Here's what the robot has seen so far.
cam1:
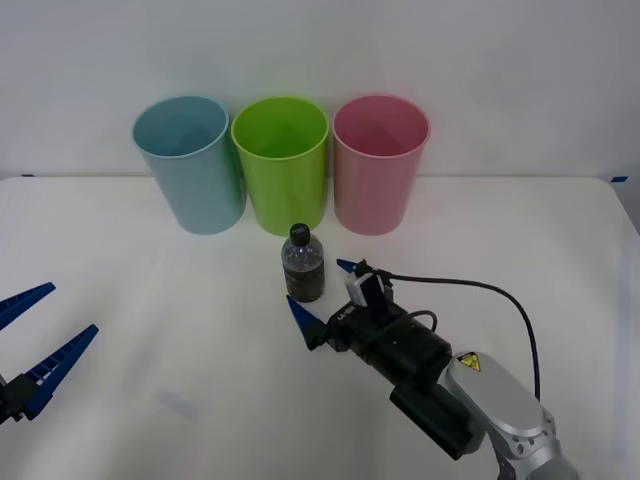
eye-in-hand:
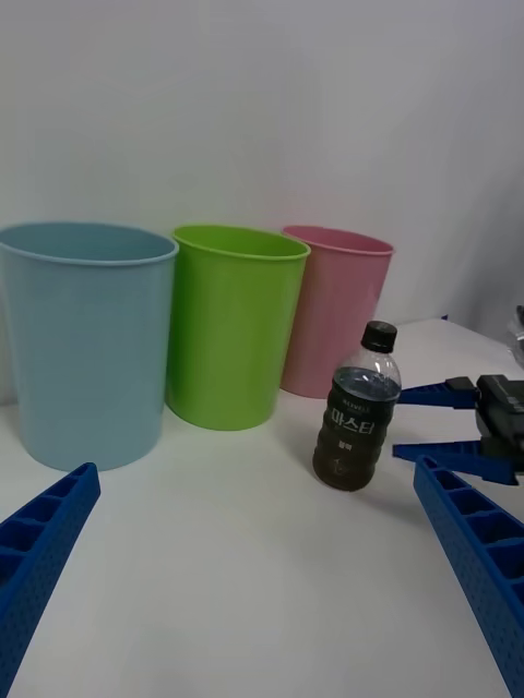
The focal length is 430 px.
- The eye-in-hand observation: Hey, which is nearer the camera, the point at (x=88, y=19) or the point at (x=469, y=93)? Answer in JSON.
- {"estimate": "point at (x=88, y=19)"}
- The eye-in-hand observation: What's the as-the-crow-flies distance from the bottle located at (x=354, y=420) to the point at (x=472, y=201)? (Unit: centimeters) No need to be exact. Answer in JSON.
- {"estimate_cm": 76}
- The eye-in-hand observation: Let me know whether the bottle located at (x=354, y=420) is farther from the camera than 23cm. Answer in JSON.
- {"estimate": true}
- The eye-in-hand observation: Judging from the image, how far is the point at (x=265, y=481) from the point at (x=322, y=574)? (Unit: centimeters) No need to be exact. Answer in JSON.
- {"estimate_cm": 12}
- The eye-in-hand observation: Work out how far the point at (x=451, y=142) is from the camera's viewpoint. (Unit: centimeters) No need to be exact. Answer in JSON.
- {"estimate_cm": 81}
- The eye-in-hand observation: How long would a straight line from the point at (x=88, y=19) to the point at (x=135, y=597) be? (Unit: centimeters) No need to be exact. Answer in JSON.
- {"estimate_cm": 52}
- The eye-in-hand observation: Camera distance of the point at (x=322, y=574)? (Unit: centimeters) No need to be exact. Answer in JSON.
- {"estimate_cm": 34}
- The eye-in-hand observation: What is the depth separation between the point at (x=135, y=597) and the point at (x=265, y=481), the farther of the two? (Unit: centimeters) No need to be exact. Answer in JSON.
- {"estimate_cm": 13}
